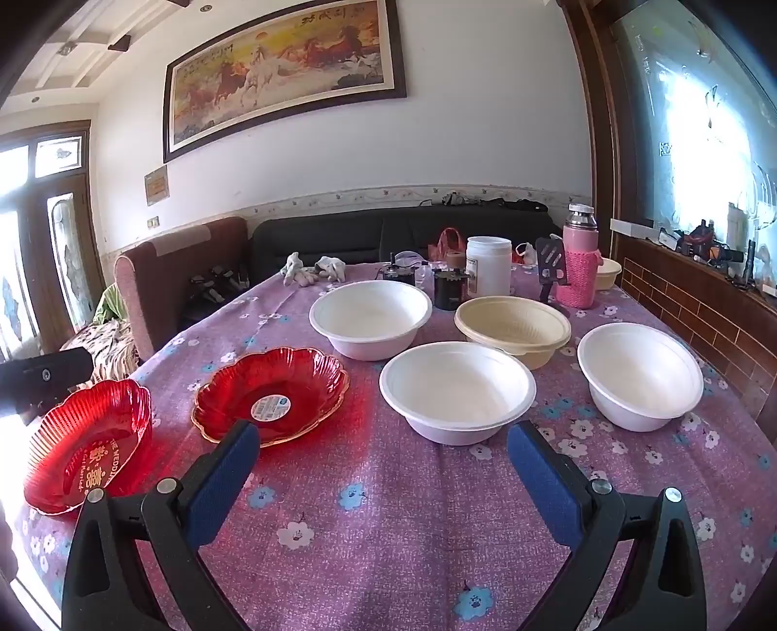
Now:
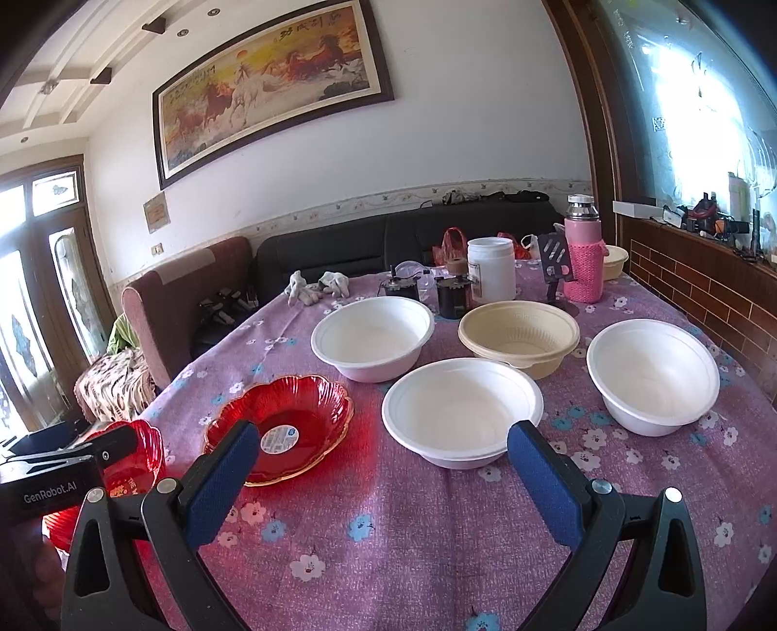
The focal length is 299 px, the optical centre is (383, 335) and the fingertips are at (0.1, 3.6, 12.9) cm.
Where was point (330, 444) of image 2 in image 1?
[325, 412]
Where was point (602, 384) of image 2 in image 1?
[592, 376]
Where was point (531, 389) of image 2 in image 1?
[524, 375]
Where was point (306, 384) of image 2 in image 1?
[301, 356]
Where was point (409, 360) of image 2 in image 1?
[405, 341]
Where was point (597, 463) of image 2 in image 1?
[584, 450]
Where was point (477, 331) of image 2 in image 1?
[472, 319]
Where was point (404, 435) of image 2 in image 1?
[401, 404]
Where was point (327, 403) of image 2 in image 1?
[322, 373]
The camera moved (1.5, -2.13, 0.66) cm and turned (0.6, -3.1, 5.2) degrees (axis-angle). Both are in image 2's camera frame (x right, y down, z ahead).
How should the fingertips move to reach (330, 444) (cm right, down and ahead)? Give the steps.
In image 1: (325, 412)
Lens distortion: too large to triangulate
Depth ≈ 24.5 cm
Right of the camera ≈ -4.6 cm
Down from the camera ≈ 9.5 cm
From the fingertips = (right, down, depth) − fingertips = (-4.6, 9.5, 24.5) − (0.1, 3.6, 12.9) = (-4.7, 5.9, 11.6) cm
Would the fingertips close on that exact spot? no
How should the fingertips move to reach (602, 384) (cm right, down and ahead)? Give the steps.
In image 1: (592, 376)
Lens distortion: too large to triangulate
Depth ≈ 20.2 cm
Right of the camera ≈ 18.7 cm
Down from the camera ≈ 4.2 cm
From the fingertips = (right, down, depth) − fingertips = (18.7, 4.2, 20.2) − (0.1, 3.6, 12.9) = (18.6, 0.6, 7.3) cm
Would the fingertips close on that exact spot? no
